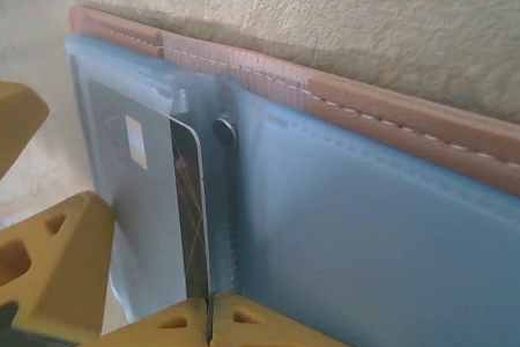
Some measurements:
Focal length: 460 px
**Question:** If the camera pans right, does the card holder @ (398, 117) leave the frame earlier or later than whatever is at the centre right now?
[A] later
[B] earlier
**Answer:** A

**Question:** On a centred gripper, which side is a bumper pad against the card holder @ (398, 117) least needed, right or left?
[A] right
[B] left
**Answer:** B

